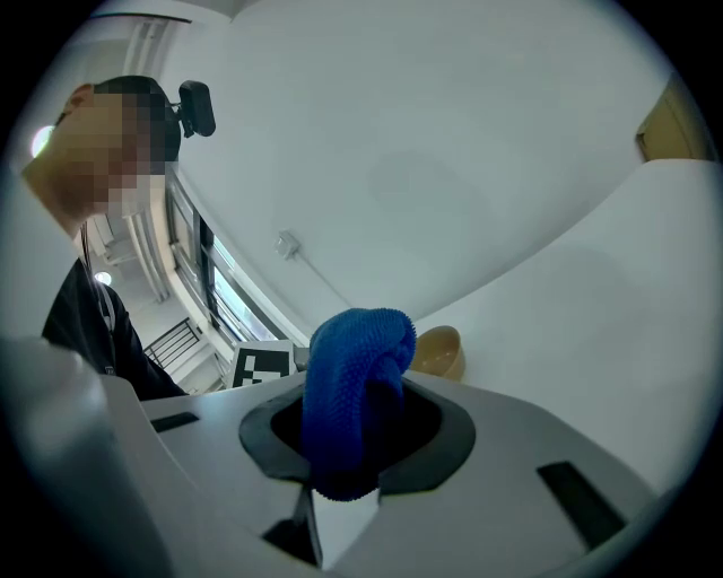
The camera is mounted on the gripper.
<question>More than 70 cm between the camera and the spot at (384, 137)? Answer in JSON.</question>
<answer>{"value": false}</answer>
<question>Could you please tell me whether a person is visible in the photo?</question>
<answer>Yes, on the left.</answer>
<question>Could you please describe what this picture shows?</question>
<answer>A fisheye view from a gripper shows a blue textured cloth held in front of the camera, with a tan bowl behind it, a person with a blurred face on the left, and pale walls around.</answer>
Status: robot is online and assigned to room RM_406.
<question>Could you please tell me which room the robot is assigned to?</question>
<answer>The robot is assigned to room RM_406.</answer>
